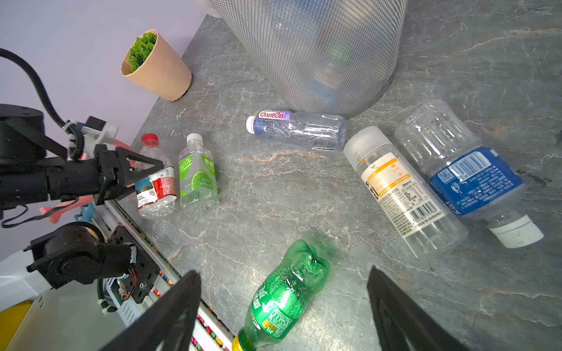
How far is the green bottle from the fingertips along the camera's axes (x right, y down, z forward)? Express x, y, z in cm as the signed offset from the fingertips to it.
(1.5, 7.9, 14.6)
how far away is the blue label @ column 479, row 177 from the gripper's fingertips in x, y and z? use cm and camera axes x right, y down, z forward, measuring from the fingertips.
(19.5, -4.2, 10.2)
